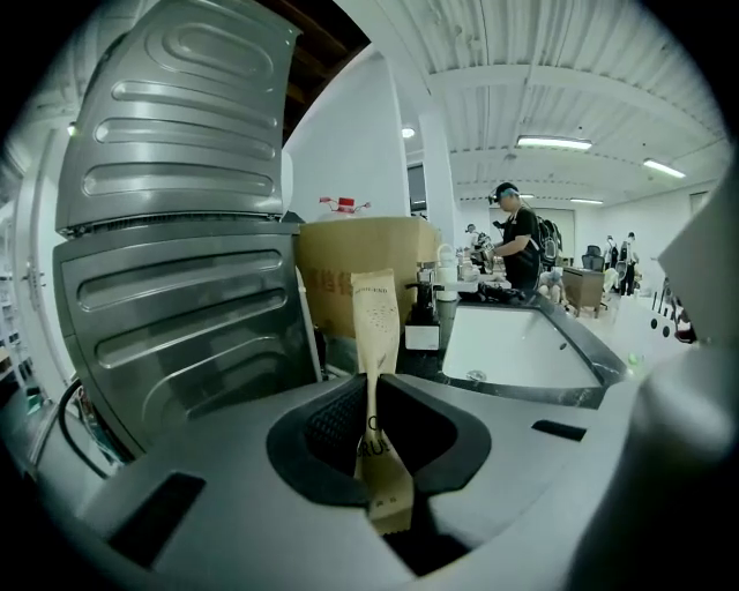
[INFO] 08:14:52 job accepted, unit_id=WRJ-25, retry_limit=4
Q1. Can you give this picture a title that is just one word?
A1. Gripping

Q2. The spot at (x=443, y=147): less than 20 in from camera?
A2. no

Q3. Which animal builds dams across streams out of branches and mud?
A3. The beaver

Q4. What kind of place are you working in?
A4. A bright, white indoor workspace

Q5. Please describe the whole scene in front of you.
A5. A dark gripper holds a slim tan package with printed lettering, next to a counter with a white basin set into it. Grey metal panels with pressed-in grooves stand on the left, with a large cardboard box behind the package. Further back, a person in a black shirt and cap stands in a bright white room with strip lights on the ceiling.

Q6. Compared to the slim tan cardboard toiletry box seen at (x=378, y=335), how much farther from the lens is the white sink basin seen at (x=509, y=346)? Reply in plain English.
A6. About 8.0 in.

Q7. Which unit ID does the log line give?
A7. The unit ID is WRJ-25.

